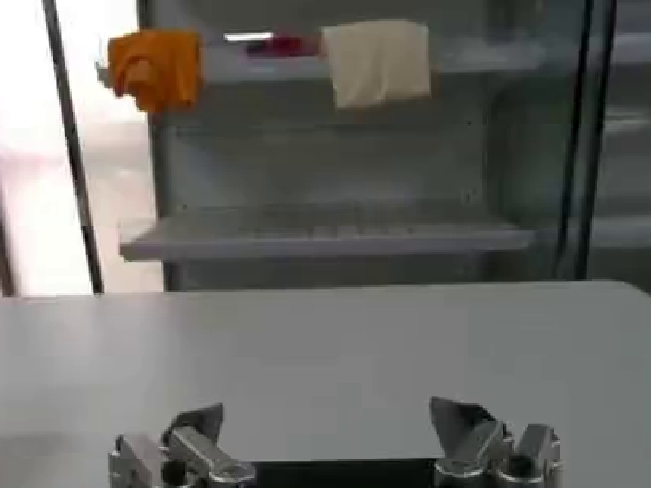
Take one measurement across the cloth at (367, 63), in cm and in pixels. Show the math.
Actual size ≈ 18.8 cm
Edges: (331, 68), (427, 56)
Apparent size = √((427 - 331)² + (68 - 56)²) = 97 px
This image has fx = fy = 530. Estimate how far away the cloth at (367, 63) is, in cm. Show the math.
Depth = focal length · actual size / apparent size = 530 · 18.8 / 97 = 102.7 cm
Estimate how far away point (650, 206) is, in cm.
140.4
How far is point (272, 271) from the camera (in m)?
1.510
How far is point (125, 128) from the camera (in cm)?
162.8
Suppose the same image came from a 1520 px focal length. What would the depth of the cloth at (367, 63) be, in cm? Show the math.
Depth = focal length · actual size / apparent size = 1520 · 18.8 / 97 = 294.6 cm
